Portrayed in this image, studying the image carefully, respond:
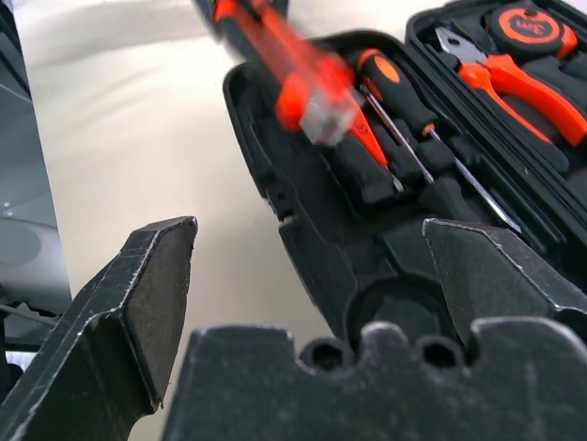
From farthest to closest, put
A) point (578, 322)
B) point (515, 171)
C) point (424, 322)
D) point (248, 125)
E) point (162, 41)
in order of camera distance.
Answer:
point (162, 41), point (248, 125), point (515, 171), point (424, 322), point (578, 322)

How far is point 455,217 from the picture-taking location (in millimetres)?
203

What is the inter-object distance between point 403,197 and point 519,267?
0.157m

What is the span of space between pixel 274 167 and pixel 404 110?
100 mm

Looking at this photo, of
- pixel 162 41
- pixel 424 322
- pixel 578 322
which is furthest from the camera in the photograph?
pixel 162 41

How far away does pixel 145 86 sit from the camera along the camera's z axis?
12.13 inches

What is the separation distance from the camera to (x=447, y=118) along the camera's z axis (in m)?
0.243

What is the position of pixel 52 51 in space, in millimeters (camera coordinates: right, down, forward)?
(-223, -156, 334)

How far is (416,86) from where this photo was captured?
264 mm

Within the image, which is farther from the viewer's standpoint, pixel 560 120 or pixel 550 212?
pixel 560 120

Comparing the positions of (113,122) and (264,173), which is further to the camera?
(113,122)

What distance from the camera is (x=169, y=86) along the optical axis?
0.308 metres

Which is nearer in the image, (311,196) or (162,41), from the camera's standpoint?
(311,196)

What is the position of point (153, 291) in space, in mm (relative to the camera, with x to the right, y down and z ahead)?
(-27, 14, 70)

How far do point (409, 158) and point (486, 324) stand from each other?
0.182 metres

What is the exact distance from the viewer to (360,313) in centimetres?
18.3

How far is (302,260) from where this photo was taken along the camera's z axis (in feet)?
0.628

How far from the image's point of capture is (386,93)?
25.8 centimetres

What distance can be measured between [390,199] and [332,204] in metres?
0.034

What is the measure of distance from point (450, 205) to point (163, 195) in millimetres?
180

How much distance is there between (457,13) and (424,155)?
0.161m

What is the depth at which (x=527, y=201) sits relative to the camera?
0.686ft

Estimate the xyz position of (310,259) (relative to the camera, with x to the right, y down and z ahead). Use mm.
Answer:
(9, 20, 194)
